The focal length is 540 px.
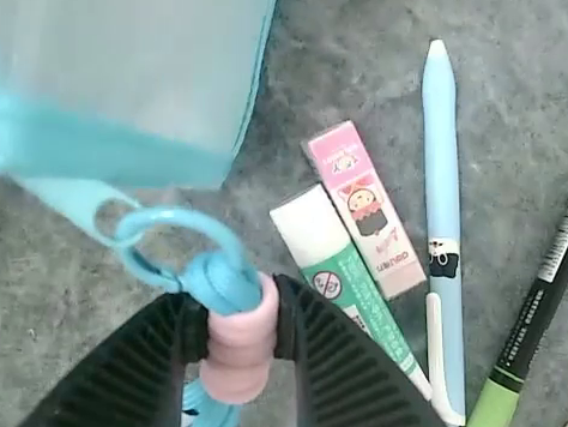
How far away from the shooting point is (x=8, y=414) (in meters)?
0.180

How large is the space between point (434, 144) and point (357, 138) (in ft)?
0.094

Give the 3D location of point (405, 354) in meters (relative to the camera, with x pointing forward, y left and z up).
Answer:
(0.185, -0.041, -0.048)

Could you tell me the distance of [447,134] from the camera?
0.623 ft

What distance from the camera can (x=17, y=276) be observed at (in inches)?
7.06

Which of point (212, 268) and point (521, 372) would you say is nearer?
point (212, 268)

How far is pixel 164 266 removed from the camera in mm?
184

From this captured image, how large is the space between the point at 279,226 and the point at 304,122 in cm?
3.8

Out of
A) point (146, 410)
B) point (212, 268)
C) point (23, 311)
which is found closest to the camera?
point (146, 410)

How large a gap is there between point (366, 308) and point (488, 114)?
84 mm

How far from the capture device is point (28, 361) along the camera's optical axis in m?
0.180

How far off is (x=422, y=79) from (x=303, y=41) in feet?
0.145

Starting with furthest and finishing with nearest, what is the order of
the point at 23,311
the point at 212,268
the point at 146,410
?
the point at 23,311 > the point at 212,268 > the point at 146,410

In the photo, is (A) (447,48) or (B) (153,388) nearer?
(B) (153,388)

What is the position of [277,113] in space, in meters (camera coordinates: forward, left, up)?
(0.186, 0.002, 0.035)

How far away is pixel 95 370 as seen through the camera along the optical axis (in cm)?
9.5

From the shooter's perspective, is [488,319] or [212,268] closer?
[212,268]

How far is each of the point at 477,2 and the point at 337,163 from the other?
8.1 cm

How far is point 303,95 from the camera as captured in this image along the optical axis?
0.612 feet

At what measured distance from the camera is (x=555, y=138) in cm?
20.0

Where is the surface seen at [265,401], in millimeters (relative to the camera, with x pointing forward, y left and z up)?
(190, 6, -65)

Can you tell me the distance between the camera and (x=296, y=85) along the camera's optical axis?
18.6cm

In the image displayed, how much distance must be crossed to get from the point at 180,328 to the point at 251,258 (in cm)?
7.6
